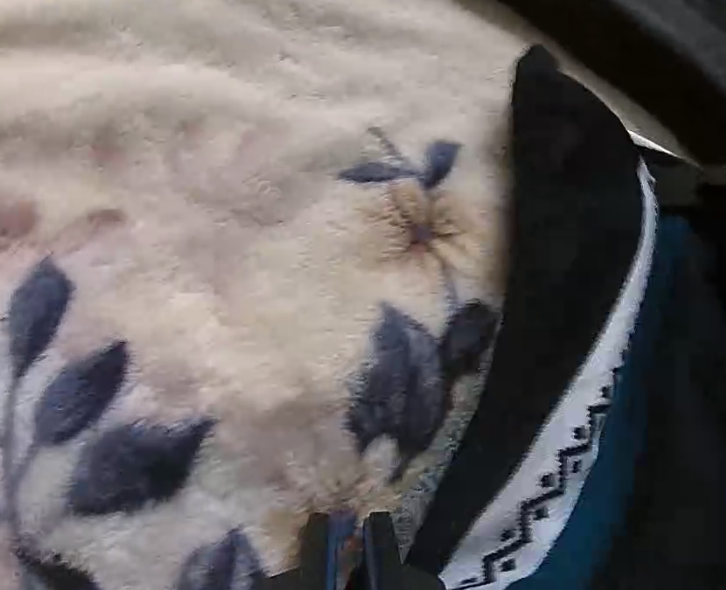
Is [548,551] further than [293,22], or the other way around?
[293,22]

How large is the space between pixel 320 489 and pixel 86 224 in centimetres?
9.0

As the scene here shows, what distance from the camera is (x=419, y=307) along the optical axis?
0.15 m

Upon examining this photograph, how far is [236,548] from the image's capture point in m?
0.11

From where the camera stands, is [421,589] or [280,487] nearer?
[421,589]

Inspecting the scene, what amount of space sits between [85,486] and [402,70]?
171 millimetres

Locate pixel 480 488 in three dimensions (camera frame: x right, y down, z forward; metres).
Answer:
(0.027, 0.043, 0.113)

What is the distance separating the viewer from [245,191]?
5.75 inches

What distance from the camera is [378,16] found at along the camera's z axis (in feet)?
0.65

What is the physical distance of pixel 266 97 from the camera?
162 millimetres

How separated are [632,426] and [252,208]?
0.400ft

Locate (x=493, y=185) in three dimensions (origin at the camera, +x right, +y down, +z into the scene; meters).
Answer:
(0.045, -0.039, 0.183)

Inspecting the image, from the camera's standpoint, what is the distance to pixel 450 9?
217mm

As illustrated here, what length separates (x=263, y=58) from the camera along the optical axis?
0.17m

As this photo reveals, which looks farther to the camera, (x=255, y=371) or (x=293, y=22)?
(x=293, y=22)

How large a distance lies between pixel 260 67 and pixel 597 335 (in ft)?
0.43

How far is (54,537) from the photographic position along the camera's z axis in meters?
0.09

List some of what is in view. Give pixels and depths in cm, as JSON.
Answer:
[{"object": "floral fleece blanket", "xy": [96, 214], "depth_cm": 12.7}]
